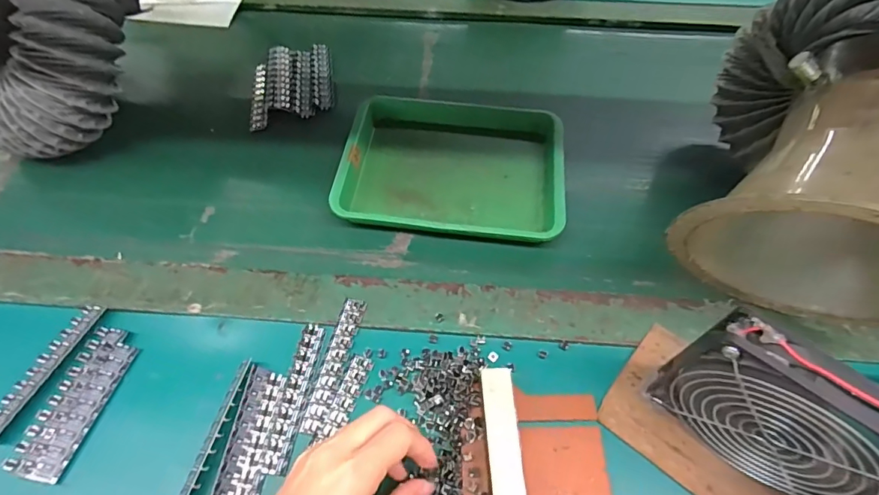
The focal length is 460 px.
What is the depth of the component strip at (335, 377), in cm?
35.9
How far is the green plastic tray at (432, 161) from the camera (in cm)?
46.6
